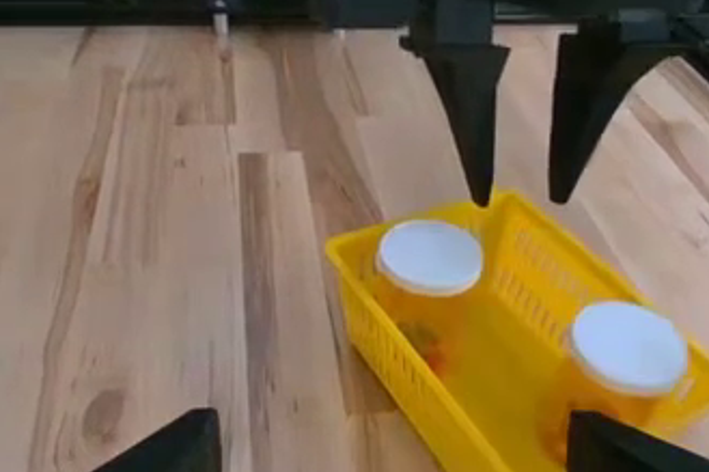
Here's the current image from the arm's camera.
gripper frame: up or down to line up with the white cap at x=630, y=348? down
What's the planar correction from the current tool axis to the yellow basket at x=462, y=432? right by 3.5 cm / down by 7.6 cm
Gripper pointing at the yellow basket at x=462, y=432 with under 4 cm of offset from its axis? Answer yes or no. no
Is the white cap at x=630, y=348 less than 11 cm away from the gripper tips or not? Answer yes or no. no
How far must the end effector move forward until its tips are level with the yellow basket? 13.3 cm
